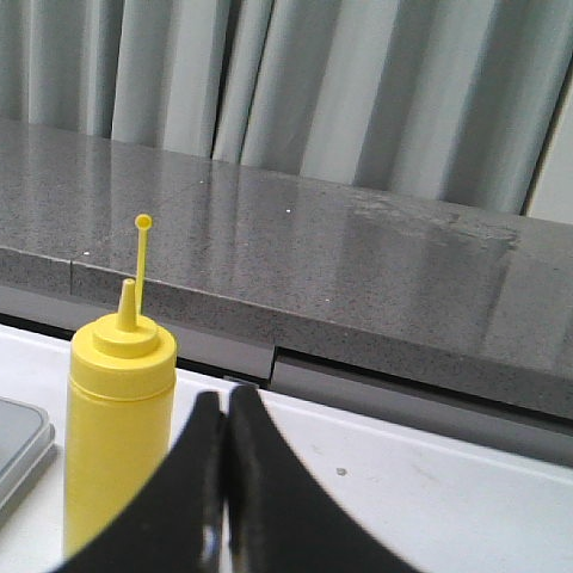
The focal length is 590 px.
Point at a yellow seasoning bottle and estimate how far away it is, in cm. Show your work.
Position in the image: (122, 355)
Opposite edges: (70, 383), (173, 388)
Size in the image = √((173 − 70)² + (388 − 383)²) = 103 px
Physical size ≈ 5.9 cm
Depth = focal length × physical size / size in the image = 590 × 5.9 / 103 = 33.8 cm
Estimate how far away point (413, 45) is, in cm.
105.5
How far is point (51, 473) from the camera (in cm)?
45.9
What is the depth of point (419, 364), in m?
0.55
